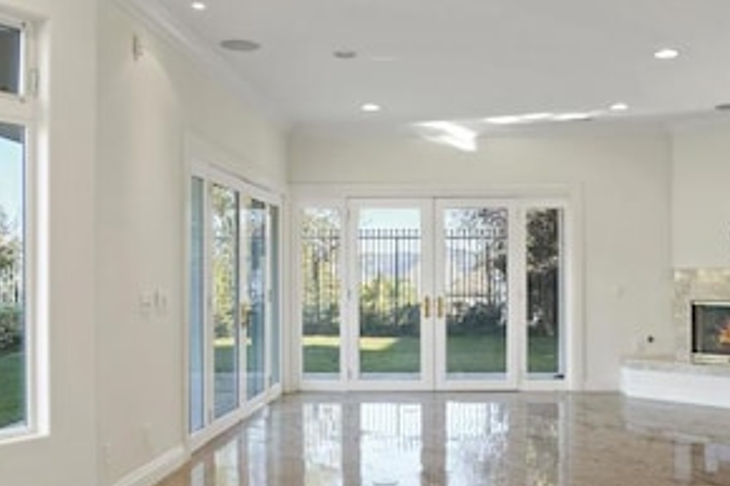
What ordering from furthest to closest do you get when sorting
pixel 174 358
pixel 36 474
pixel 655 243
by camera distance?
1. pixel 655 243
2. pixel 174 358
3. pixel 36 474

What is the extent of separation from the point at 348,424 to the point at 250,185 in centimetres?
228

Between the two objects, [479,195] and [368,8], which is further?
[479,195]

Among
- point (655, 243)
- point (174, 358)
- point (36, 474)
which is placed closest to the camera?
point (36, 474)

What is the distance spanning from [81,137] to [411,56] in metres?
2.47

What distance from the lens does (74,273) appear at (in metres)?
4.35

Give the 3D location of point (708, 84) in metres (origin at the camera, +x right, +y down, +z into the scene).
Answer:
(2.82, -1.30, 6.50)

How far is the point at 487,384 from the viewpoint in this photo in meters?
8.67

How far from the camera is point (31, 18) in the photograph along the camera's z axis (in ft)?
14.0

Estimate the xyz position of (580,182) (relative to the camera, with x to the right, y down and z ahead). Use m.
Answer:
(2.29, -0.64, 8.54)

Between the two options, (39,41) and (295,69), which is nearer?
(39,41)

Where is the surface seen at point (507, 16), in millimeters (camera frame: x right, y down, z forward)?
(876, -1375, 4960)

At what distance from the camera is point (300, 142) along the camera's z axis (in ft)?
29.2

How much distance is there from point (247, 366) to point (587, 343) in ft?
11.5

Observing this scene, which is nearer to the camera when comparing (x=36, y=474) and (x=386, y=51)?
(x=36, y=474)

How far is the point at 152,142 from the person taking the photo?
518 cm

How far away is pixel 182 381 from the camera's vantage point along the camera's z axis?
5.66 metres

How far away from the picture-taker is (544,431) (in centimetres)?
645

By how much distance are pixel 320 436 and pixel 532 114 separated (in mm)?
3651

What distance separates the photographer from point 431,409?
7.59 m

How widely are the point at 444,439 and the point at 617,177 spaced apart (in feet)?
12.3

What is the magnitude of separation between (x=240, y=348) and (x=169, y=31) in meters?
3.01

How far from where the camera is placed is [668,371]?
7780mm
